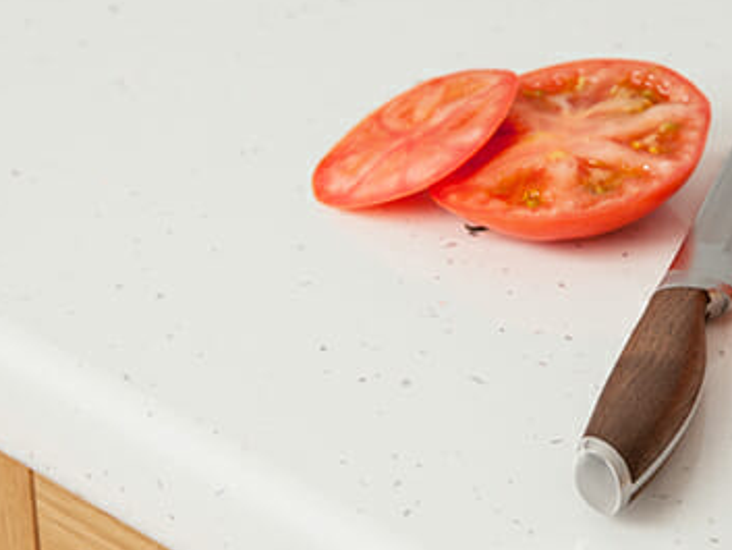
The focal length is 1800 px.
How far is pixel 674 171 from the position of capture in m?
0.58

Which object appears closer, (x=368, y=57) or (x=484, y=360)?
(x=484, y=360)

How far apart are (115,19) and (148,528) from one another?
0.87 feet

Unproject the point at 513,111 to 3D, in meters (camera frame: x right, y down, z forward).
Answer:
(0.05, -0.05, 0.61)

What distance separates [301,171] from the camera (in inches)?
25.0

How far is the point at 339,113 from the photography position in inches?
26.3

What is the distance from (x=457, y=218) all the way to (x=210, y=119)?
0.36ft

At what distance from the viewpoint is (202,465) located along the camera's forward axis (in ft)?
1.68

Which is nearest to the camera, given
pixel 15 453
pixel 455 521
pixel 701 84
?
pixel 455 521

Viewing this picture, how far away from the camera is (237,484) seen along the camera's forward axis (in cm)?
50

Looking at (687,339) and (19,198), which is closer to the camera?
(687,339)

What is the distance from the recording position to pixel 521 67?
0.69 metres

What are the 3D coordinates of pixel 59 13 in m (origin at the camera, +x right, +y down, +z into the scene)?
(-0.12, -0.10, 0.74)

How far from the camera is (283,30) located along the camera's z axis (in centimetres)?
72

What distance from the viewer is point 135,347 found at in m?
0.55

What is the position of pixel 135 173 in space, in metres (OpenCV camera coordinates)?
(-0.08, -0.03, 0.64)

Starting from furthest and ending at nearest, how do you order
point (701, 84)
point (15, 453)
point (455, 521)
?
point (701, 84)
point (15, 453)
point (455, 521)

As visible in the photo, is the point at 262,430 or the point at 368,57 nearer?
the point at 262,430

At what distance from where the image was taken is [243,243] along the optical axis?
23.5 inches

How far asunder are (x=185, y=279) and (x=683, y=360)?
0.17m

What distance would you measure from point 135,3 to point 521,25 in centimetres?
16

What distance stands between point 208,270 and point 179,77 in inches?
5.2
